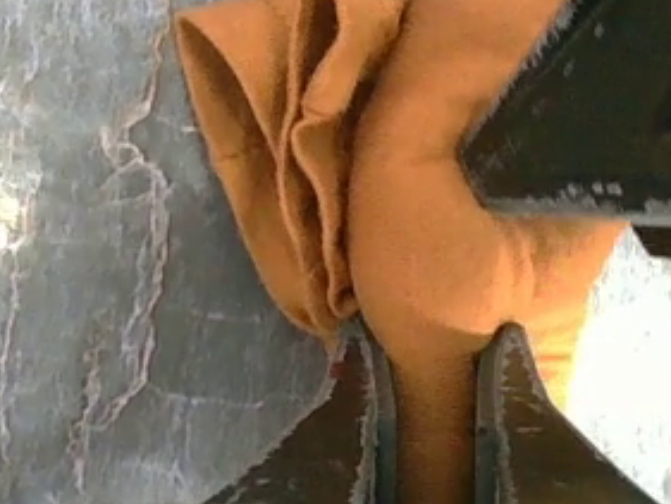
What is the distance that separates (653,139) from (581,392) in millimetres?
101

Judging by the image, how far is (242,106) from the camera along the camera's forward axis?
0.479 ft

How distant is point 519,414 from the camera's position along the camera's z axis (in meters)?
0.103

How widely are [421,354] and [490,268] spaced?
0.050 feet

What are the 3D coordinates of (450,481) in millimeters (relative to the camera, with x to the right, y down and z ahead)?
(15, 29, 120)

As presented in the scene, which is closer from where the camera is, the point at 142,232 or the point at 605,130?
the point at 605,130

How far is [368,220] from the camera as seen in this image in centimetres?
13.3

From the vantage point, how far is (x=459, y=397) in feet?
0.408

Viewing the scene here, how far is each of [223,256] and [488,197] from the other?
4.6 cm

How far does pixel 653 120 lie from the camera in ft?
0.353

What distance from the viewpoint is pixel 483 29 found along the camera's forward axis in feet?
0.451

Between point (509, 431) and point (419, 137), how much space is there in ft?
0.163

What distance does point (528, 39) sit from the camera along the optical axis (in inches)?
5.34

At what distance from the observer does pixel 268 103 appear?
139 millimetres

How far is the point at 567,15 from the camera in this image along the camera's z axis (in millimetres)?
117

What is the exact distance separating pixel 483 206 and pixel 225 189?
1.60 inches

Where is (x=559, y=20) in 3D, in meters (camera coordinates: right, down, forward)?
(0.029, -0.030, 0.118)

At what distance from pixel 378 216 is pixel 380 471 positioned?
48 mm

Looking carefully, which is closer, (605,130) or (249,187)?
(605,130)

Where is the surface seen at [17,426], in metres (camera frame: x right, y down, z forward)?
(-0.042, 0.024, 0.133)

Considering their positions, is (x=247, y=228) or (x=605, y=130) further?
(x=247, y=228)
